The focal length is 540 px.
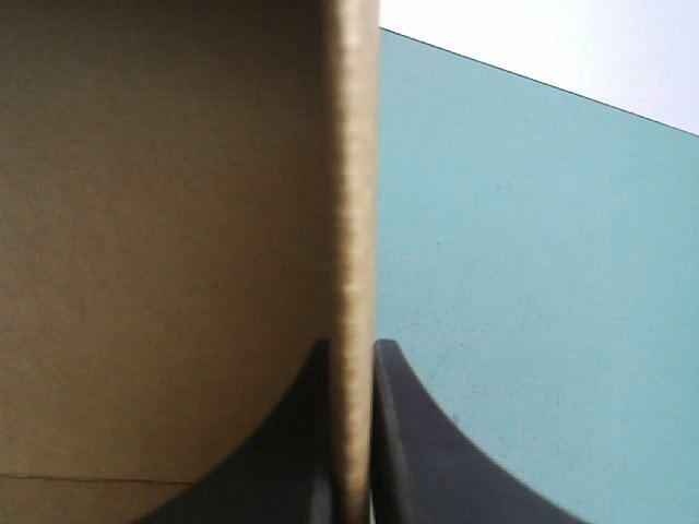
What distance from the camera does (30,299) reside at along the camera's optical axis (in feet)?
0.62

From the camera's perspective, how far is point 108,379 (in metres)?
0.20

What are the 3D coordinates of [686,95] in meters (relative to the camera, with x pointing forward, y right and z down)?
(0.576, 0.358, -0.149)

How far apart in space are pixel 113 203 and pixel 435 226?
1.119 ft

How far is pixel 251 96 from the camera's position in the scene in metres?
0.17

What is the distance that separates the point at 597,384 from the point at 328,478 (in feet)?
1.48

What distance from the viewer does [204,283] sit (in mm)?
184

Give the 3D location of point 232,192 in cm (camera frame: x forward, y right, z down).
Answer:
(17.6, -3.8, -1.4)

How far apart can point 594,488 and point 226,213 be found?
15.66 inches

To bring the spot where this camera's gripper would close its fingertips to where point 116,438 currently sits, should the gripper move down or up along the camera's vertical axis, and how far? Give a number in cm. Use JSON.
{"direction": "down", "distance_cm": 4.2}

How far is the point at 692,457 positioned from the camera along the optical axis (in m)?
0.45

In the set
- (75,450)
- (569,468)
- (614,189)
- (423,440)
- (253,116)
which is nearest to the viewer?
(423,440)

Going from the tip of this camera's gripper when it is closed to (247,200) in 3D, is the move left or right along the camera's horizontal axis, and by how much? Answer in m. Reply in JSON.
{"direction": "left", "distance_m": 0.034}

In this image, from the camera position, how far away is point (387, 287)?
1.484 ft

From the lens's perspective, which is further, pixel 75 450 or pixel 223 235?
pixel 75 450

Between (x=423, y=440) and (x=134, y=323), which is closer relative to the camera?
(x=423, y=440)

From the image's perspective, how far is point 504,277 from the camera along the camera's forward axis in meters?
0.48

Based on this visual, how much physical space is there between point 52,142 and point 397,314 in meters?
0.32

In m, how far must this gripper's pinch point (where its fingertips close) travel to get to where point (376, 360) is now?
0.02

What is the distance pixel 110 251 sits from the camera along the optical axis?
0.18 meters

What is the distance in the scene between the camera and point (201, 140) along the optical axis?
17.2 cm

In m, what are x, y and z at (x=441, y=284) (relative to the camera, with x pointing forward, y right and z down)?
(0.464, 0.080, 0.041)

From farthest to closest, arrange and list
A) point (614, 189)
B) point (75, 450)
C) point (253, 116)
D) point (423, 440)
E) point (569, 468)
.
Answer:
point (614, 189), point (569, 468), point (75, 450), point (253, 116), point (423, 440)

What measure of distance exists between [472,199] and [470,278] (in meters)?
0.08

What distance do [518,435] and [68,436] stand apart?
13.36 inches

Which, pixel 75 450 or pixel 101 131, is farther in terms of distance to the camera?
pixel 75 450

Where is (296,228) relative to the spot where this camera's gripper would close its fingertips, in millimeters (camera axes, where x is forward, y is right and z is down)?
(56, -18, -35)
